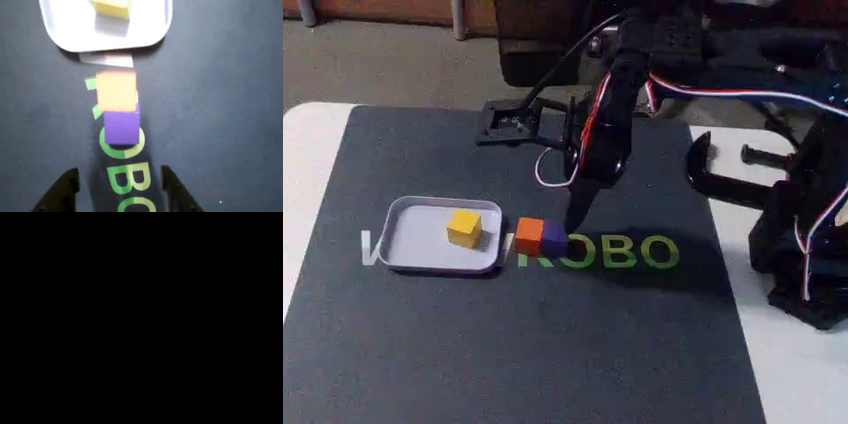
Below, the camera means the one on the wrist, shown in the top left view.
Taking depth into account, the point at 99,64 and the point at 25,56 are 8 cm apart.
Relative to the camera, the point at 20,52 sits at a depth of 17 cm.
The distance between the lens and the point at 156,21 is 17 cm.
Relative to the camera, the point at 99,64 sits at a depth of 17 cm.
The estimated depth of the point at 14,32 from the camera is 16 cm.
